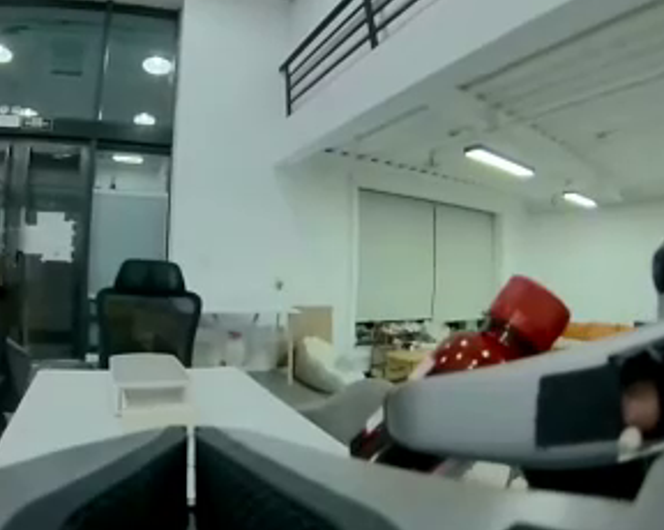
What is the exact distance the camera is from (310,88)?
11.887 ft

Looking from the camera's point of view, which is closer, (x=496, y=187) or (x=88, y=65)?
(x=88, y=65)

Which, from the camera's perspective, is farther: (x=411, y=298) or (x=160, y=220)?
(x=411, y=298)

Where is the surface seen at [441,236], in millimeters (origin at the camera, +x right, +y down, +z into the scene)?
(1724, -440, 5765)

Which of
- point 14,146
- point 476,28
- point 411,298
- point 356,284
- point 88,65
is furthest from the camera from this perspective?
point 411,298

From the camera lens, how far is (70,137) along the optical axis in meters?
2.78

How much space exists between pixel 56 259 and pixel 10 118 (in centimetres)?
164.2

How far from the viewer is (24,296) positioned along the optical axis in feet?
8.32

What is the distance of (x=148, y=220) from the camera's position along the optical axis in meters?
3.37

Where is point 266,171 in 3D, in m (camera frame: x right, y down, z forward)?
(-0.710, -1.077, 3.909)

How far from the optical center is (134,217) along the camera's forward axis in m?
3.28

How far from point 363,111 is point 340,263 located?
2106 mm

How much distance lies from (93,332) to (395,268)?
13.138 ft

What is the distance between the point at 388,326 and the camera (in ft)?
16.01

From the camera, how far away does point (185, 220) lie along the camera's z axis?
3376mm

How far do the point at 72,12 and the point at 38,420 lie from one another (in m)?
4.72

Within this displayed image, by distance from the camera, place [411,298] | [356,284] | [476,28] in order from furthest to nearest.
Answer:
[411,298], [356,284], [476,28]

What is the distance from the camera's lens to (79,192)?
2.88 meters

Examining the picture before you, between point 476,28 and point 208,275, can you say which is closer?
point 476,28

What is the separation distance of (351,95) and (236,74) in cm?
170.6

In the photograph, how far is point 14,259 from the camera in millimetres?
2480

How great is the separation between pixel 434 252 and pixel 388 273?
40.81 inches

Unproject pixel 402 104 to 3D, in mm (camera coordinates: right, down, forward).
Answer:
(582, -1189, 2642)
